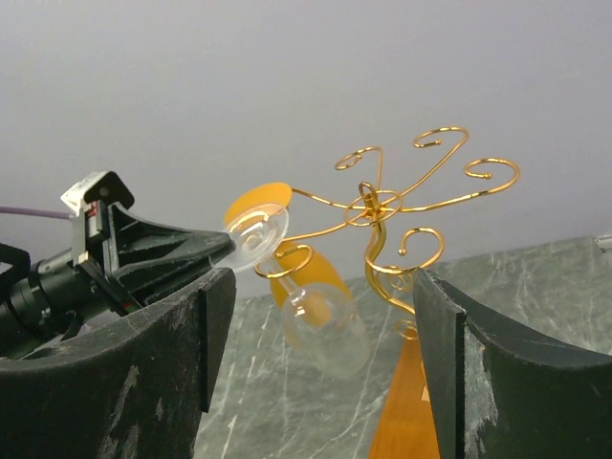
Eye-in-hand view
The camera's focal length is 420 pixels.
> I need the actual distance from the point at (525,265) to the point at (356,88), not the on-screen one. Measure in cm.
Somewhere around 40.4 centimetres.
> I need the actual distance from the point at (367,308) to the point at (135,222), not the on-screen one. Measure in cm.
Somewhere around 48.2 centimetres.
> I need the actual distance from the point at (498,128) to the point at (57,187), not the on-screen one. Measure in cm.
Somewhere around 79.8 centimetres.
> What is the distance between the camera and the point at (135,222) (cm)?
Depth: 34.6 centimetres.
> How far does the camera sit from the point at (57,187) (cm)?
It's roughly 82.7 centimetres from the lens.
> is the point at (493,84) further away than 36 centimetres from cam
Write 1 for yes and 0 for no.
1
